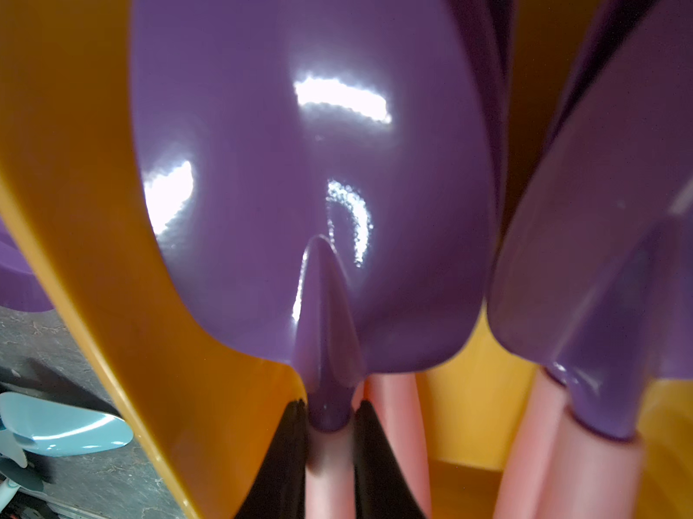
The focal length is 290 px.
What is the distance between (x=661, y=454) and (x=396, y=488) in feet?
0.391

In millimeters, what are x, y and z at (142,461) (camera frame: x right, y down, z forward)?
(-177, 163, 243)

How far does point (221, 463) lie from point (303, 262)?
0.231 feet

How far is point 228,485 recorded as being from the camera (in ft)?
0.311

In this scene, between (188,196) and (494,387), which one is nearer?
(188,196)

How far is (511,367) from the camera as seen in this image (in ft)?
0.384

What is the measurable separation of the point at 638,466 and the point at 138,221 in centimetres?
13.7

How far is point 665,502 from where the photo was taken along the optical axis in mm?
117

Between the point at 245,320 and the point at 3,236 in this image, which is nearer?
the point at 245,320

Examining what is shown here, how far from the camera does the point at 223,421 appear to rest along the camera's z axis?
9.0 cm

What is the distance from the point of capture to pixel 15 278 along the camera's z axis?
150mm

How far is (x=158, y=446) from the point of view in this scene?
71 millimetres

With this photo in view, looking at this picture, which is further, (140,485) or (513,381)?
(140,485)

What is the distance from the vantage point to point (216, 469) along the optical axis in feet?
0.293

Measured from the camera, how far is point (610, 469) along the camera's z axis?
8.4cm

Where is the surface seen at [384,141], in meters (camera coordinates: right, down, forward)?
(0.007, -0.021, 0.056)

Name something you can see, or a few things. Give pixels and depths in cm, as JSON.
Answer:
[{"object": "purple shovel", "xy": [313, 180], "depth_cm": 6.0}]
